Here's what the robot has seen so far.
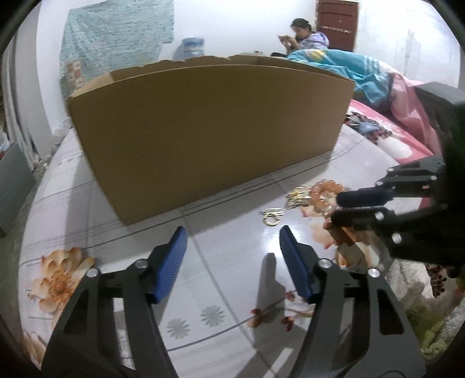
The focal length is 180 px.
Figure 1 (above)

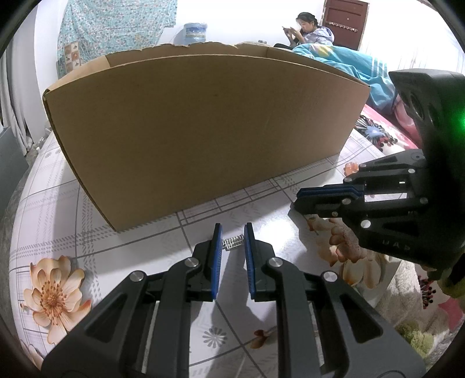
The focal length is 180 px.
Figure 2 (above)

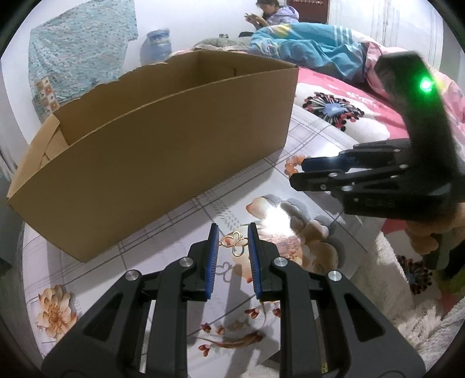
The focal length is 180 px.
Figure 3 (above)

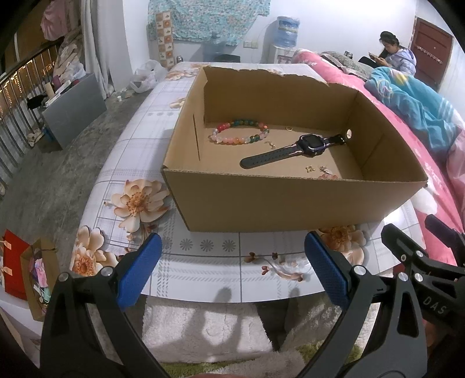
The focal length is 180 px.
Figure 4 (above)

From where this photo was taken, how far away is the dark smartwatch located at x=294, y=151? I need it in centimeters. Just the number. 27.8
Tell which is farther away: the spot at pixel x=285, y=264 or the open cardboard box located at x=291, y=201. spot at pixel x=285, y=264
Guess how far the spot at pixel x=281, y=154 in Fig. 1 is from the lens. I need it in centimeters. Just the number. 18.3
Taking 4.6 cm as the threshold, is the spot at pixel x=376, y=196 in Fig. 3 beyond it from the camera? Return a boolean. true
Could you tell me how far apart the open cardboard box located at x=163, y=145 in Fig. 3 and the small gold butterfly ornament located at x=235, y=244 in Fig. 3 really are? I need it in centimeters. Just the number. 10.2
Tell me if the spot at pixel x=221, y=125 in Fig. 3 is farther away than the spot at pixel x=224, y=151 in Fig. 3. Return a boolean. false
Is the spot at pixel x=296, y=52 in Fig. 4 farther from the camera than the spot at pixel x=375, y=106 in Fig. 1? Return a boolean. true
